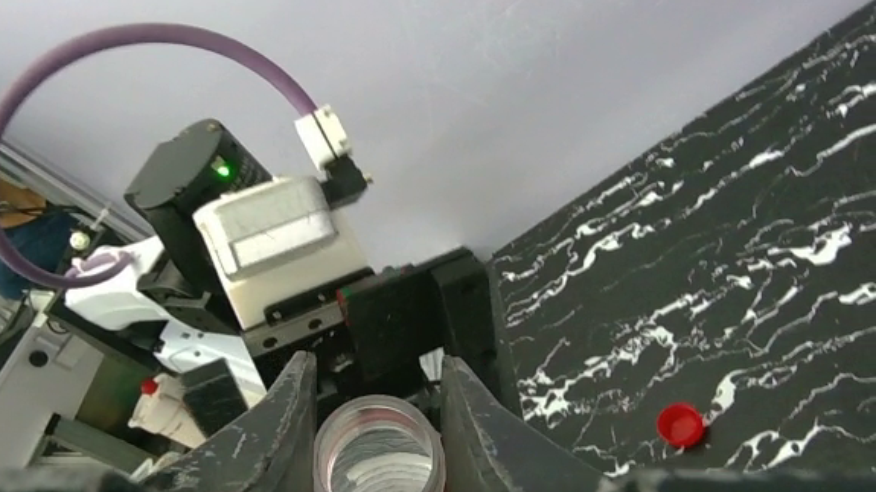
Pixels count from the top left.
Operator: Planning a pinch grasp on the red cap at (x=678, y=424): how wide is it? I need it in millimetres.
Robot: 36 mm
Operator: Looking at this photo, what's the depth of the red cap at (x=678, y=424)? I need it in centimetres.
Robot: 46.6 cm
